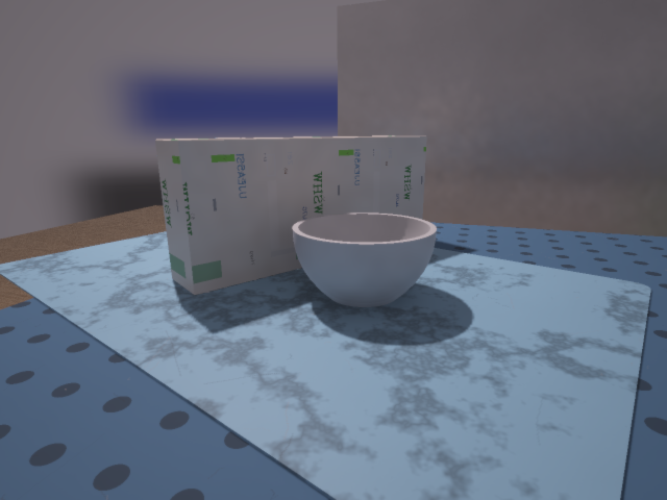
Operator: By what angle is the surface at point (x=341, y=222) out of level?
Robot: 86°.
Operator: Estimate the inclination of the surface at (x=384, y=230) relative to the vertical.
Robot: 10°.
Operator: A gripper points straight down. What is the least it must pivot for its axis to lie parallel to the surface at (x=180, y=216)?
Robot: 0°.
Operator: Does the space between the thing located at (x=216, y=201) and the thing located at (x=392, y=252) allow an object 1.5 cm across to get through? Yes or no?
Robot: Yes.
